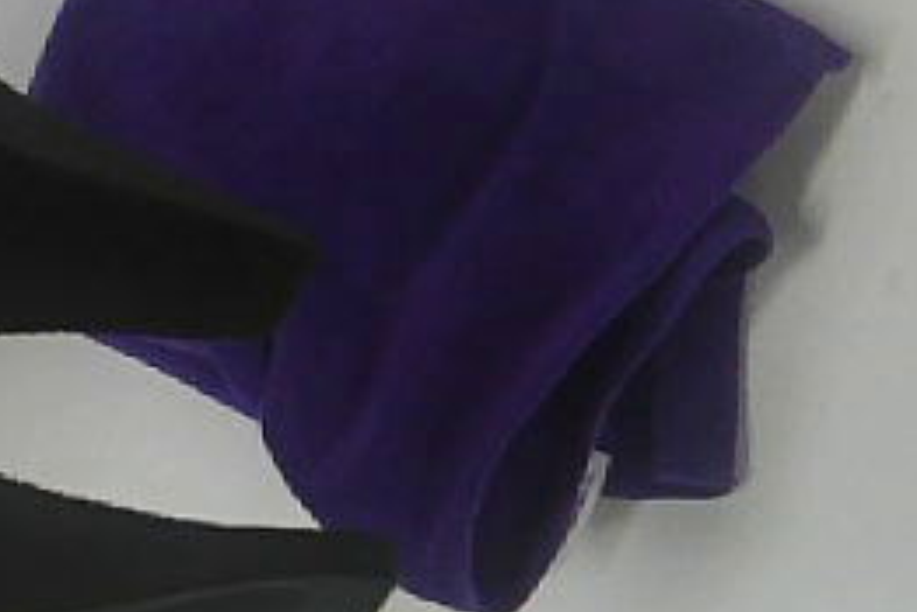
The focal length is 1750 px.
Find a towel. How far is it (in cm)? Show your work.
Pixel: (453, 215)
Opposite edges: (52, 30), (745, 374)
Size in pixels = √((745 − 52)² + (374 − 30)²) = 774 px
Physical size ≈ 18.3 cm
Depth = focal length × physical size ÷ size in pixels = 1750 × 18.3 ÷ 774 = 41.4 cm
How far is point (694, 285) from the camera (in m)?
0.364
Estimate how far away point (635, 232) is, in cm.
36.9
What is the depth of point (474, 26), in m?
0.394
